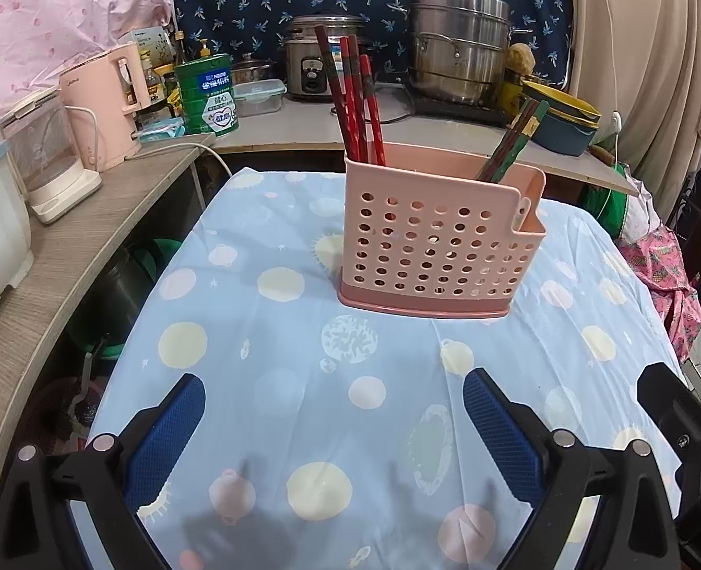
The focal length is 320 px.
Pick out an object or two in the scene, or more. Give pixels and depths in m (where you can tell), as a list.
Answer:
- clear kettle [49, 149]
- blue dotted cloth [278, 358]: 0.271 m
- wooden shelf [70, 264]: 0.287 m
- pink perforated utensil holder [435, 248]: 0.259 m
- pink kettle [104, 102]: 0.402 m
- green tin [208, 97]: 0.543 m

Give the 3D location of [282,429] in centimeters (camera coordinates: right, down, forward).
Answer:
(-5.1, 11.2, 22.8)

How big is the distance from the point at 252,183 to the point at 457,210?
36.0cm

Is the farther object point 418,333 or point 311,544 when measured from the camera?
point 418,333

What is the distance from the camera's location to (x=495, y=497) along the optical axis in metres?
0.19

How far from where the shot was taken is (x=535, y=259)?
381 millimetres

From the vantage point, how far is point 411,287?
0.959 feet

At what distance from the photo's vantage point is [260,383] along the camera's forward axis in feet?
0.83

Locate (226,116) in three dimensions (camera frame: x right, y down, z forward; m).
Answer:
(-0.269, -0.372, 0.599)

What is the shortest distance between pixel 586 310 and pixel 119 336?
77.0 cm

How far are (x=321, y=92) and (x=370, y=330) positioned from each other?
0.73 m

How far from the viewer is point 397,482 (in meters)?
0.20

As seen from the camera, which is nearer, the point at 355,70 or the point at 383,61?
the point at 355,70

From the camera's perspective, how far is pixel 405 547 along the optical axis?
0.17 meters

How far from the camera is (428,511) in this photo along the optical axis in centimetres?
18.6

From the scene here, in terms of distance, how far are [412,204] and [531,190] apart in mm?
141

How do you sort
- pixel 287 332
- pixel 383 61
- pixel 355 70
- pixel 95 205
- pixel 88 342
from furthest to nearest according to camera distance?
pixel 383 61
pixel 88 342
pixel 95 205
pixel 287 332
pixel 355 70

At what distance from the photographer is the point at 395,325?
302 millimetres
